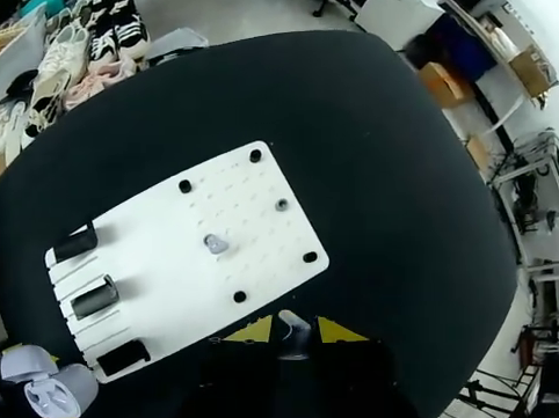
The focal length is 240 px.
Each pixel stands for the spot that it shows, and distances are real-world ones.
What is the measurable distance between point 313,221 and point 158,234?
0.165 meters

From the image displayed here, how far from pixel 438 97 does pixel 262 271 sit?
2.166m

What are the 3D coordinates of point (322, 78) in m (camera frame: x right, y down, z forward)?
(0.063, -0.201, 0.332)

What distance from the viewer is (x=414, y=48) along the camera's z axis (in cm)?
154.3

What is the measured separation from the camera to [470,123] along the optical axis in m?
1.709

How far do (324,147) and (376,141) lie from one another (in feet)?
0.283

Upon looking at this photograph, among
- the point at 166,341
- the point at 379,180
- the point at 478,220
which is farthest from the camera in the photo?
the point at 478,220

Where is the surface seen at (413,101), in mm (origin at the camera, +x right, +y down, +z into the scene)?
(241, -205, 371)

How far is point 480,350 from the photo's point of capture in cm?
27.5

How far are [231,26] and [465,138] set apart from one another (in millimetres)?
2080

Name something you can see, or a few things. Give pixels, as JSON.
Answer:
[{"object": "earbud", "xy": [291, 332]}]

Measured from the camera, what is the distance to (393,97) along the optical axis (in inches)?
14.10

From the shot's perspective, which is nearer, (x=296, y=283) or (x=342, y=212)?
(x=296, y=283)

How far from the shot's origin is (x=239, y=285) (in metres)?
0.225

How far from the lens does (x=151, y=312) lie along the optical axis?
0.200 metres

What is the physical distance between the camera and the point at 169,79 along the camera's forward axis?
280 mm

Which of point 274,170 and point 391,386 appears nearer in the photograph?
point 391,386

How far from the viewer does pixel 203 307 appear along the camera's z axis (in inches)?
8.36
